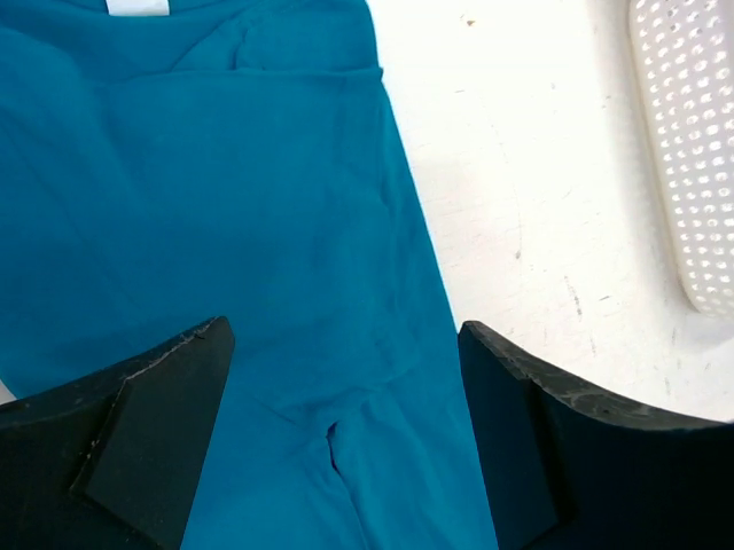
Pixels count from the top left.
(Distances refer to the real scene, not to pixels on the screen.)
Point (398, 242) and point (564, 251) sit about 14.4 centimeters from each other.
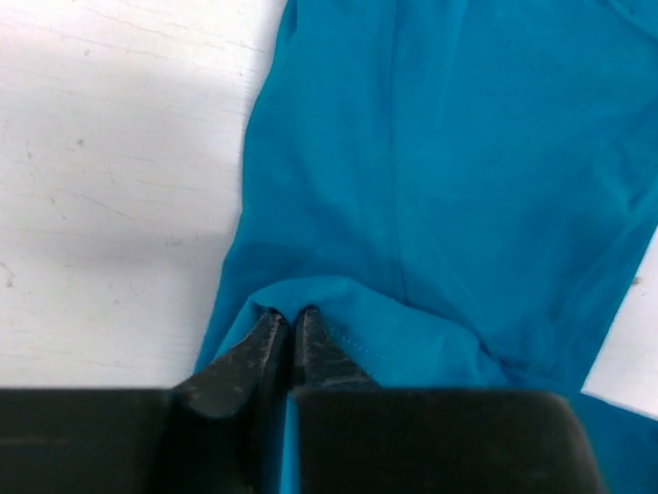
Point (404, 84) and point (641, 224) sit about 15.0 centimeters from each other.
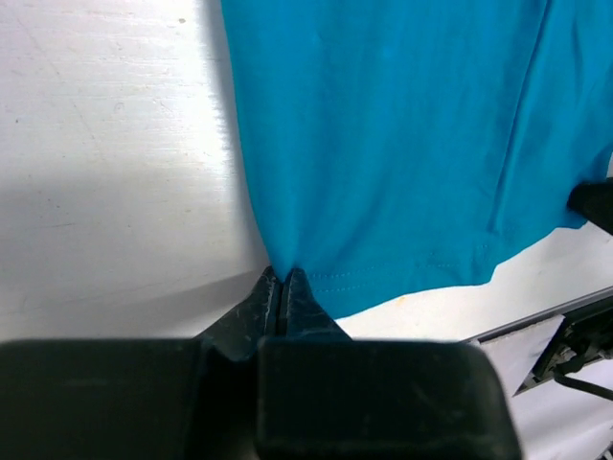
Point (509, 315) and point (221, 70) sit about 24.9 centimeters from each other.
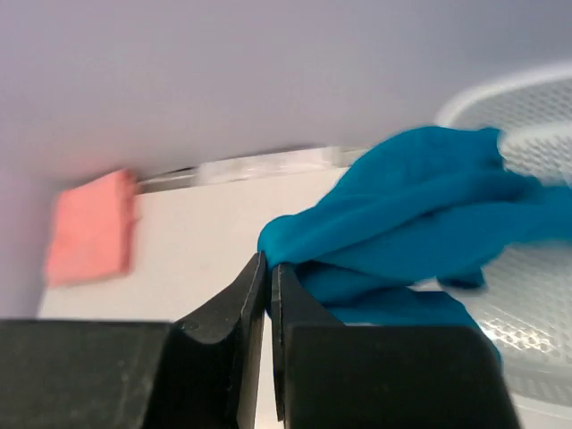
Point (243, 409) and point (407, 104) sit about 49.8 centimeters from each other.
